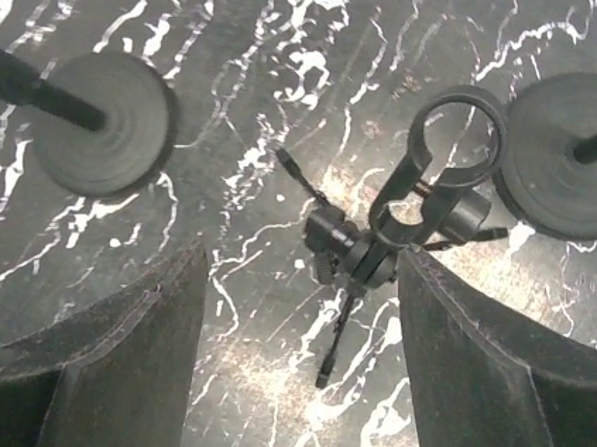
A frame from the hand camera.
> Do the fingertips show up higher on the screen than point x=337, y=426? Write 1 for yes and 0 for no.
1.
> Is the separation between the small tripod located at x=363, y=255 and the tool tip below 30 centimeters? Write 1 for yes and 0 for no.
1
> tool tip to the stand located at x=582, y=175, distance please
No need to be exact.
28 centimeters.
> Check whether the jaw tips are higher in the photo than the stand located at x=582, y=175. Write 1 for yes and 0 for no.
0.
